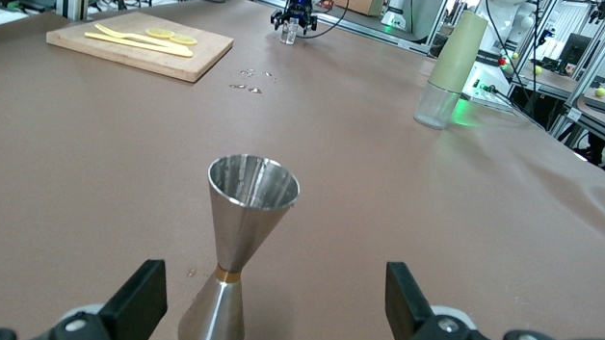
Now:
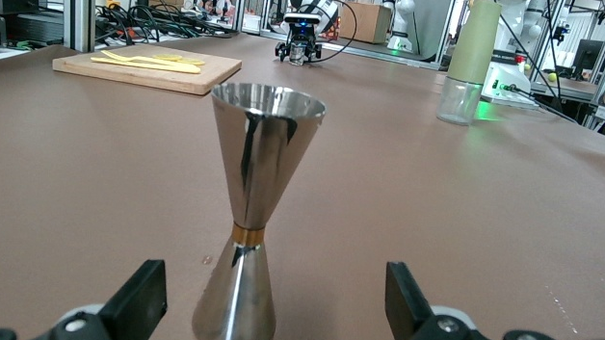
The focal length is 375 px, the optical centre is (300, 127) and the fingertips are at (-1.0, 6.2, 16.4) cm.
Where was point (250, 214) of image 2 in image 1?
[231, 261]
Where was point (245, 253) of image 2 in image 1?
[224, 288]
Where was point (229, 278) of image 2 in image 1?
[210, 305]
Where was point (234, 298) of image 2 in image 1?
[213, 320]
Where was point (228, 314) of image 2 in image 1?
[207, 332]
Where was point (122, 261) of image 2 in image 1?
[116, 264]
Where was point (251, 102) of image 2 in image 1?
[239, 180]
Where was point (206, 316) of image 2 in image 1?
[190, 330]
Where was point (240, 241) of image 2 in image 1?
[221, 279]
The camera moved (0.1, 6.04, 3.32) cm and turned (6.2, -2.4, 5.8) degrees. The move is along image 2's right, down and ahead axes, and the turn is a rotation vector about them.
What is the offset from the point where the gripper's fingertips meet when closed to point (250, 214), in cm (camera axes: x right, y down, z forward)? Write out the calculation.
Match in image 1: (231, 261)
Lens distortion: small
With the camera's turn undone = (231, 261) rotated by (-6.2, 2.4, -5.8) degrees = (261, 314)
Disparity in y = 314 - 214 = 100 px
Pixels from centre = 314 - 127 = 187 px
Depth = (focal length * move down - pixels from centre * move ahead) / disparity = (375 * 6.04 - 187 * 3.32) / 100 = (2265 - 620.84) / 100 = 1644.16 / 100 = 16.4 cm
Right of the camera = (x - centre x) * depth / focal length = (250 - 300) * 16.4 / 375 = -2.2 cm
Down from the camera = (y - centre y) * depth / focal length = (214 - 127) * 16.4 / 375 = 3.8 cm
Offset = (right, down, depth) - fingertips = (-2.2, 3.8, 16.4) - (-1.0, 6.2, 16.4) = (-1.2, -2.4, 0.0) cm
If I closed now, would that point be between the fingertips? no
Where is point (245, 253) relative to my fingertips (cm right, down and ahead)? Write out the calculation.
Match in image 1: (224, 288)
Lens distortion: small
With the camera's turn undone = (224, 288) rotated by (-6.2, 2.4, -5.8) degrees = (256, 344)
Disparity in y = 344 - 253 = 91 px
Pixels from centre = 344 - 127 = 217 px
Depth = (focal length * move down - pixels from centre * move ahead) / disparity = (375 * 6.04 - 217 * 3.32) / 91 = (2265 - 720.44) / 91 = 1544.56 / 91 = 17.0 cm
Right of the camera = (x - centre x) * depth / focal length = (245 - 300) * 17.0 / 375 = -2.5 cm
Down from the camera = (y - centre y) * depth / focal length = (253 - 127) * 17.0 / 375 = 5.7 cm
Offset = (right, down, depth) - fingertips = (-2.5, 5.7, 17.0) - (-1.0, 6.2, 16.4) = (-1.5, -0.5, 0.6) cm
If I closed now, would that point be between the fingertips? maybe
